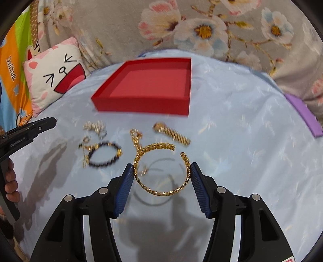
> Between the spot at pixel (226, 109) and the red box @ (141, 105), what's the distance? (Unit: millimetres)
The spot at pixel (226, 109) and the red box @ (141, 105) are 202 millimetres apart.
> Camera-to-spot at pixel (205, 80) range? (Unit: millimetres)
Seen from the camera, the spot at pixel (205, 80) lies at a depth of 359 millimetres.
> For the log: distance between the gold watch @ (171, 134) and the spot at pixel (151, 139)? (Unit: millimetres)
The spot at pixel (151, 139) lies at a distance from the gold watch @ (171, 134) of about 39 millimetres.
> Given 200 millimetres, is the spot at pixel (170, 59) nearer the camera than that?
no
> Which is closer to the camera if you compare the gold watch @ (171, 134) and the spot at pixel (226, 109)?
Of the gold watch @ (171, 134) and the spot at pixel (226, 109), nearest the camera position is the gold watch @ (171, 134).
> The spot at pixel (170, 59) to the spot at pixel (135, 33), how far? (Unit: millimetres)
The segment joining the spot at pixel (170, 59) and the spot at pixel (135, 33) has a length of 222 millimetres.
